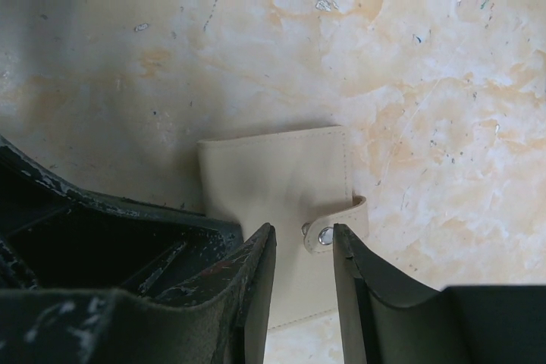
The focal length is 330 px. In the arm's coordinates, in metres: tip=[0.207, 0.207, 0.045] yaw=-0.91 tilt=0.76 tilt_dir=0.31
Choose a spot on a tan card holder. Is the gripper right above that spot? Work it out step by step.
Tan card holder: at (277, 176)
Spot straight below the gripper: (294, 218)
Offset right in the image ~ -0.009 m
Offset up in the image ~ 0.022 m
Image right, in the arm's axes = (cos(yaw), sin(yaw)) = (cos(-0.91), sin(-0.91)) = (0.614, -0.790)
Image up, in the arm's axes = (-sin(yaw), cos(yaw)) = (0.790, 0.614)
Move = offset right * image right + offset up * image up = -0.009 * (0.614, -0.790) + 0.022 * (0.790, 0.614) = (0.012, 0.021) m
Target = tip + move = (0.207, 0.207) + (0.012, 0.021) = (0.219, 0.228) m
Length of the move = sqrt(0.012**2 + 0.021**2) = 0.024 m
Lined up (within 0.02 m)? 0.024 >= 0.02, so no
